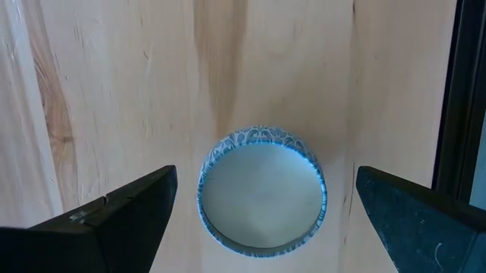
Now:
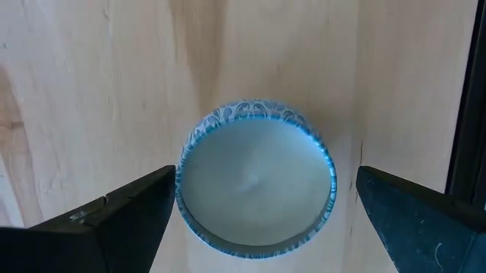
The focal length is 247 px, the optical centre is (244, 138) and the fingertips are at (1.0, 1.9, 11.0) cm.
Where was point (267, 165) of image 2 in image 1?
[271, 180]
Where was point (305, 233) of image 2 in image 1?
[301, 238]
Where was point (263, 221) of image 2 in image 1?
[266, 224]
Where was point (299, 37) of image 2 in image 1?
[300, 75]
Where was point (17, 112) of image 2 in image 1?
[69, 129]
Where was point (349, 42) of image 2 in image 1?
[342, 80]
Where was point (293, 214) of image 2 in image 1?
[291, 221]
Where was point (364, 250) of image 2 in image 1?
[357, 257]
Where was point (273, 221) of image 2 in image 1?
[275, 225]
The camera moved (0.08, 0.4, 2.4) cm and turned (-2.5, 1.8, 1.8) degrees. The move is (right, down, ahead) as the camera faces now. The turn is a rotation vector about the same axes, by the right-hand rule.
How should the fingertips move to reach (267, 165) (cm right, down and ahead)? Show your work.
Match in image 1: (271, 180)
Lens distortion: small
Without the rotation = (271, 180) rotated by (2.5, -1.8, -1.8) degrees = (264, 168)
Disparity in x = 264 - 267 = -3 px, too small to triangulate
Estimated depth: about 9.5 cm
Right of the camera = (x - centre x) * depth / focal length = (267 - 244) * 9.5 / 247 = 0.9 cm
Down from the camera = (y - centre y) * depth / focal length = (165 - 138) * 9.5 / 247 = 1.0 cm
Offset = (right, down, depth) - fingertips = (0.9, 1.0, 9.5) - (1.0, 1.9, 11.0) = (-0.1, -0.9, -1.5) cm
If I closed now, would that point be between the fingertips? maybe
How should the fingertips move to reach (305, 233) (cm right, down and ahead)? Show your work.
Match in image 1: (301, 238)
Lens distortion: small
Without the rotation = (301, 238) rotated by (2.5, -1.8, -1.8) degrees = (295, 223)
Disparity in x = 295 - 305 = -10 px
Pixels from centre = 295 - 244 = 51 px
Depth = (focal length * move right - pixels from centre * move ahead) / disparity = (247 * 0.08 - 51 * 2.4) / (-10) = (19.76 - 122.4) / (-10) = -102.64 / (-10) = 10.3 cm
Right of the camera = (x - centre x) * depth / focal length = (305 - 244) * 10.3 / 247 = 2.5 cm
Down from the camera = (y - centre y) * depth / focal length = (233 - 138) * 10.3 / 247 = 4.0 cm
Offset = (right, down, depth) - fingertips = (2.5, 4.0, 10.3) - (1.0, 1.9, 11.0) = (1.5, 2.1, -0.7) cm
If I closed now, would that point be between the fingertips? maybe
